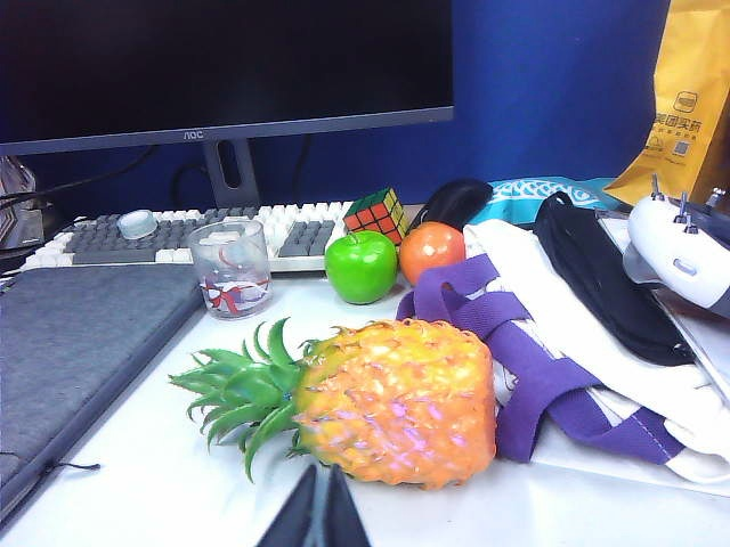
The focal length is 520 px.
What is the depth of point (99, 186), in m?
0.794
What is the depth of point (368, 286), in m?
0.546
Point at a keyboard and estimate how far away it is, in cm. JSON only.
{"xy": [171, 242], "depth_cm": 68.5}
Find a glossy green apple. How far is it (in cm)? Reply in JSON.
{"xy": [361, 266], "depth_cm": 53.8}
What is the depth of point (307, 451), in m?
0.361
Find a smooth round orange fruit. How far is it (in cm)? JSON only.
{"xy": [431, 248], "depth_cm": 53.3}
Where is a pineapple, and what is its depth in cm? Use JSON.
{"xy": [399, 399], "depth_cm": 29.5}
